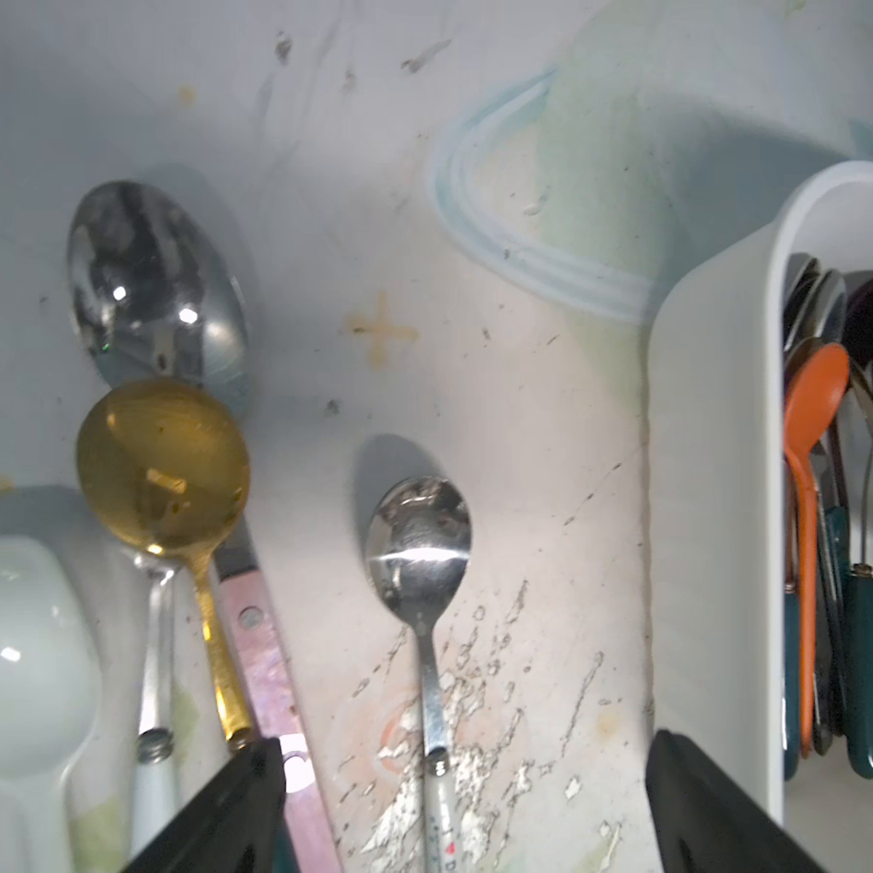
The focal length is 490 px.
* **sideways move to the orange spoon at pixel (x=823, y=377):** Right by 0.145 m.
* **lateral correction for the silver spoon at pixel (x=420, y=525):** Left.
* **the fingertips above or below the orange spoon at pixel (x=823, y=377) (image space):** Below.
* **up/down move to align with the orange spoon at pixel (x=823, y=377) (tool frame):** Up by 0.027 m.
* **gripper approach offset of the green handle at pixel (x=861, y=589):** 0.113 m.
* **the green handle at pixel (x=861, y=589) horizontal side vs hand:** Right.
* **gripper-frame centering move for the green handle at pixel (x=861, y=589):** Right by 0.181 m and down by 0.062 m.
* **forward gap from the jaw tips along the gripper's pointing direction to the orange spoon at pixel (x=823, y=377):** 0.131 m.
